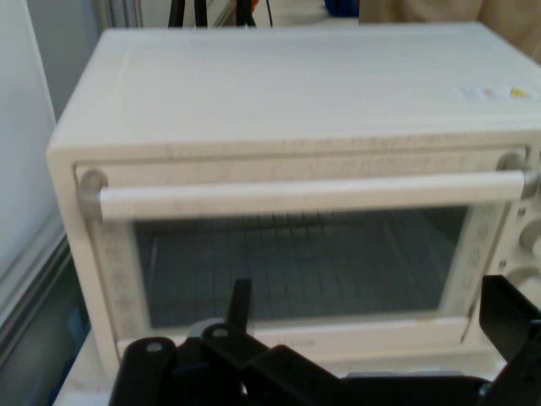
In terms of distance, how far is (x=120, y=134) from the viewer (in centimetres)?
44.3

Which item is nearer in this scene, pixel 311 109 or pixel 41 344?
pixel 311 109

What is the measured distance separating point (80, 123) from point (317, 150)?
8.31 inches

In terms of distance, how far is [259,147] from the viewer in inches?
17.53

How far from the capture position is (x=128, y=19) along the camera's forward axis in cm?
115.2

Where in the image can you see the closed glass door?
(296, 271)

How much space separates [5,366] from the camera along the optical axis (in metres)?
0.67

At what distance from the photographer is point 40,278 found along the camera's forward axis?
0.76 meters

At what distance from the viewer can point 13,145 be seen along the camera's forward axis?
2.627 feet

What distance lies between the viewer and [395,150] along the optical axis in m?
0.46

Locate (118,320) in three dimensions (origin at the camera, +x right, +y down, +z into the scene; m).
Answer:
(-0.152, 0.118, 0.513)

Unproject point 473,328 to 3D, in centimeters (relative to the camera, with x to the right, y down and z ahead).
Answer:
(22.1, 13.8, 56.2)

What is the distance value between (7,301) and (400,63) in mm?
597

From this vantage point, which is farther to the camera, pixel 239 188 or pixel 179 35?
pixel 179 35

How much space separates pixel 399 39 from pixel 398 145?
0.28m

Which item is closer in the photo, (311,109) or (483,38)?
(311,109)

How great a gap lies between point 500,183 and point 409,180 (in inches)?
2.96

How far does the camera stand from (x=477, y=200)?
429mm
